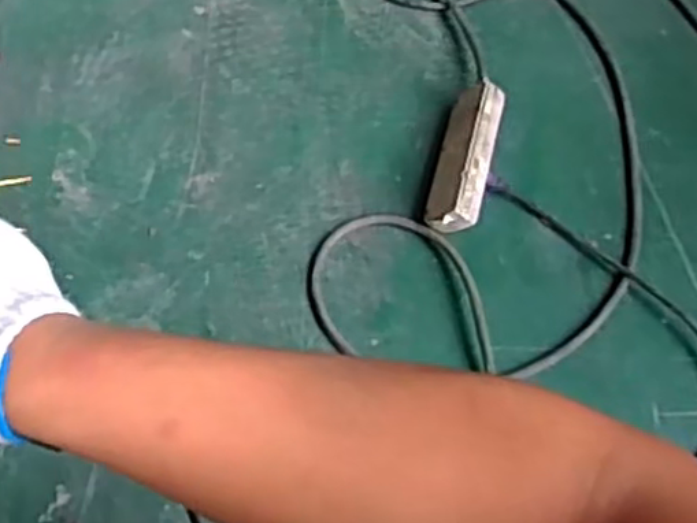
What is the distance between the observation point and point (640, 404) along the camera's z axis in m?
0.873

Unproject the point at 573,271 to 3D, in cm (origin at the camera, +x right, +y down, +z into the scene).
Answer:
(22.7, 0.8, 91.8)

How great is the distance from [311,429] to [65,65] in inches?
30.84

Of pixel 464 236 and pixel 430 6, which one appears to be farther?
pixel 430 6

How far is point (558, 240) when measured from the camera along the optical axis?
0.936 meters

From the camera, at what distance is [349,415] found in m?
0.334

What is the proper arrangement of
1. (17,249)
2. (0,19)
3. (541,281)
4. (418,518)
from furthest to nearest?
1. (0,19)
2. (541,281)
3. (17,249)
4. (418,518)

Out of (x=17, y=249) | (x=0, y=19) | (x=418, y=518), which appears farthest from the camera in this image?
(x=0, y=19)

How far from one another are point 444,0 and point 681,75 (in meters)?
0.288

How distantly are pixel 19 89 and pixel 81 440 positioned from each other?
73.6 centimetres

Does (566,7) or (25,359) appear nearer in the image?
(25,359)

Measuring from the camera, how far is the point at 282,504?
1.089 ft

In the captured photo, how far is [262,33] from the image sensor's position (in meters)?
1.034

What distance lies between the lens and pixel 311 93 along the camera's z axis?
3.272ft

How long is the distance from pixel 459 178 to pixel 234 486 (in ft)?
2.027

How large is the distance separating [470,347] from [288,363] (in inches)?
21.61

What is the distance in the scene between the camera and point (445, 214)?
35.22 inches

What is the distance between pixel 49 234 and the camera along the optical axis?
90.7 centimetres

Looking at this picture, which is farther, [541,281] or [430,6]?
[430,6]

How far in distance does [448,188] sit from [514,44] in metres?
0.247

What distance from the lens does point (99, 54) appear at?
0.996 meters

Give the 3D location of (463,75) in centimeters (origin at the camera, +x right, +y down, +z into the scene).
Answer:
(13.3, -21.8, 101.6)

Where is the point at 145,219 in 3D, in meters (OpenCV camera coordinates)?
(-0.219, -0.045, 0.913)
